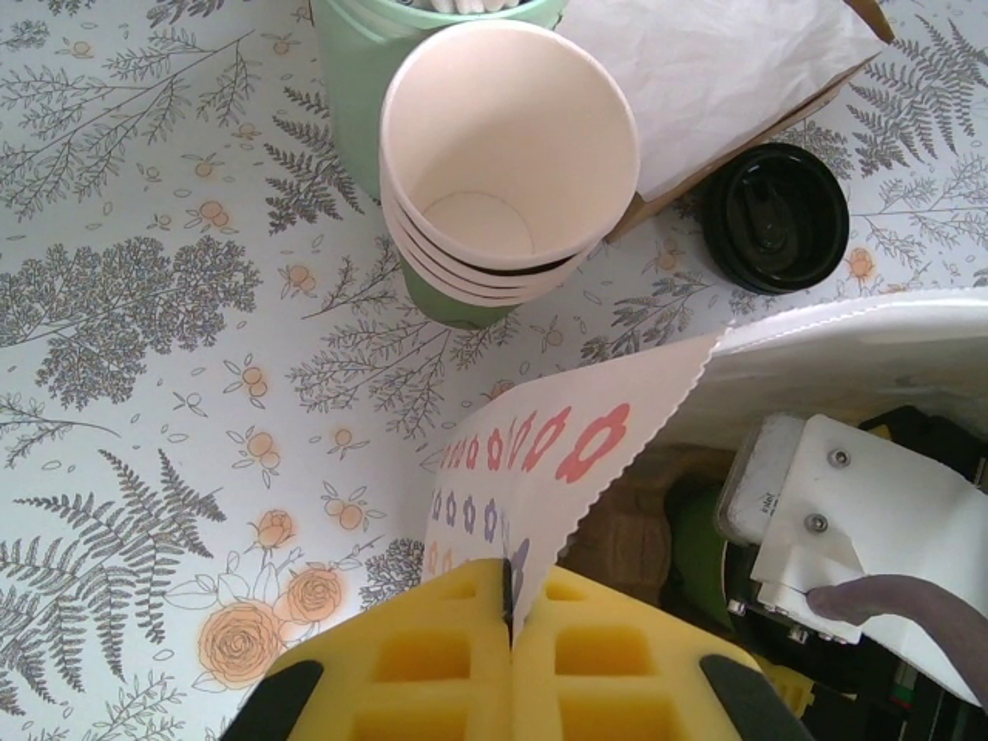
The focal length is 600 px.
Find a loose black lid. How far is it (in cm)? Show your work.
Position in the image: (777, 215)
Edges: (751, 149), (798, 291)
Span in the image = √((798 - 751)² + (291 - 149)²) = 150 px
Real span ≈ 8.9 cm
Distance from the camera = focal length · real span / span in the image = 600 · 8.9 / 150 = 35.6 cm
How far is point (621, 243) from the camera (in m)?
0.373
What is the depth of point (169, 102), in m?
0.338
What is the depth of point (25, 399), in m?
0.302
